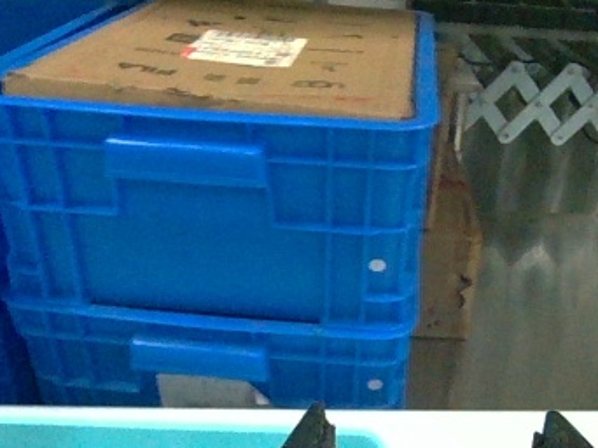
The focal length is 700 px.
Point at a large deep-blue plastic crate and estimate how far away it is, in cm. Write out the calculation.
Location: (261, 216)
Opposite edges: (5, 230), (427, 169)
Apparent size = sqrt((427 - 5)**2 + (230 - 169)**2) = 426 px
Physical size ~ 30.7 cm
Depth = focal length * physical size / apparent size = 700 * 30.7 / 426 = 50.4 cm
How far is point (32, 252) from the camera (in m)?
0.511
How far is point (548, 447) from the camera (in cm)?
9.3
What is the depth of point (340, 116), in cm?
45.7
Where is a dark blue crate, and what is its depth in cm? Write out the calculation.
Location: (98, 356)
Opposite edges: (30, 350), (405, 379)
Apparent size = sqrt((405 - 30)**2 + (379 - 350)**2) = 376 px
Physical size ~ 29.8 cm
Depth = focal length * physical size / apparent size = 700 * 29.8 / 376 = 55.5 cm
